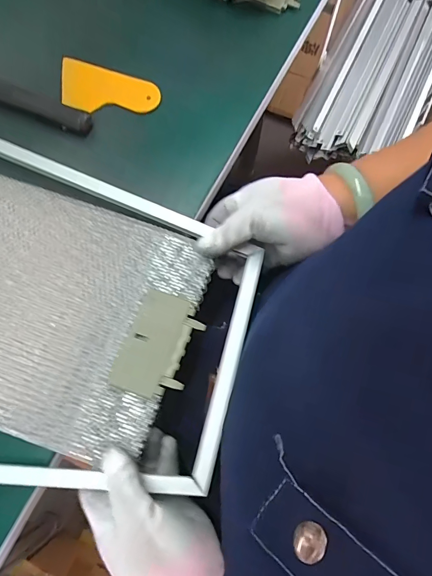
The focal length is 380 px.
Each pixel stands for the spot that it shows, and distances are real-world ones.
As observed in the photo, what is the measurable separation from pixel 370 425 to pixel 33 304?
0.940 feet

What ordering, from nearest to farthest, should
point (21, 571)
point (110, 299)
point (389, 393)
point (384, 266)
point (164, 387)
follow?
point (389, 393) → point (384, 266) → point (164, 387) → point (110, 299) → point (21, 571)

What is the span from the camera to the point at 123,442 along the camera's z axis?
0.944 ft

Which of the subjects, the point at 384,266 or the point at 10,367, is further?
the point at 10,367

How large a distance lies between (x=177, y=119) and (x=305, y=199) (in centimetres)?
19.6

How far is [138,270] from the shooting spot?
342 millimetres

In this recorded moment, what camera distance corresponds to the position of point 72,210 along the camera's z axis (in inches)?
14.09

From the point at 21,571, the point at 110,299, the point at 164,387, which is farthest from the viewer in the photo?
the point at 21,571

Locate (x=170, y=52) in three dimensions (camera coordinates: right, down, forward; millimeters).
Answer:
(-48, -252, 422)

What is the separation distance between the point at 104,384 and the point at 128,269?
102 millimetres

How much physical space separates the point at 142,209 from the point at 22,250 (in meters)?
0.12

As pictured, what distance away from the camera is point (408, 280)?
17.4 centimetres

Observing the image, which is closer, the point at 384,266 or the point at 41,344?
the point at 384,266

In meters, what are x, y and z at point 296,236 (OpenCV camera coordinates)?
(0.067, -0.042, 0.318)

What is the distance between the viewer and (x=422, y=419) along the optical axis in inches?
5.58

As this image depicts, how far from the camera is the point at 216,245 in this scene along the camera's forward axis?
330mm

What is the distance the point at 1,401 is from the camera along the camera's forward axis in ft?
0.97

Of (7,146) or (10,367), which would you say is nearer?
(10,367)

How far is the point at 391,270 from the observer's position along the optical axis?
18.3 cm

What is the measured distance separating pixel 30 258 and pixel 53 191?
2.62 inches

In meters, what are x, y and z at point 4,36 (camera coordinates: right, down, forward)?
(-0.244, -0.289, 0.459)

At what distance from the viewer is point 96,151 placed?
16.05 inches
